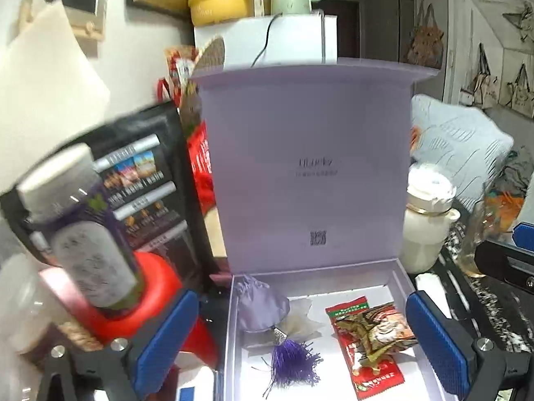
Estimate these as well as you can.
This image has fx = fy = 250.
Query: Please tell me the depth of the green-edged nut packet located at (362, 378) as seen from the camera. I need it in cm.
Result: Around 23.2 centimetres.
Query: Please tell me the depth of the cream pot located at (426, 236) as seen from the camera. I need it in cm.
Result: Around 30.3 centimetres.
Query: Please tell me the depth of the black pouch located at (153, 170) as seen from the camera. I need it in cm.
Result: Around 22.2 centimetres.
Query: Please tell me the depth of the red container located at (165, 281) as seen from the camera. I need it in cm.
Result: Around 18.3 centimetres.
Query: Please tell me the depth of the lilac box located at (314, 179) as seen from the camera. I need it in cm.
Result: Around 26.1 centimetres.
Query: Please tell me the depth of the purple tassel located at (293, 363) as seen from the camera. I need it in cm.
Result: Around 23.3 centimetres.
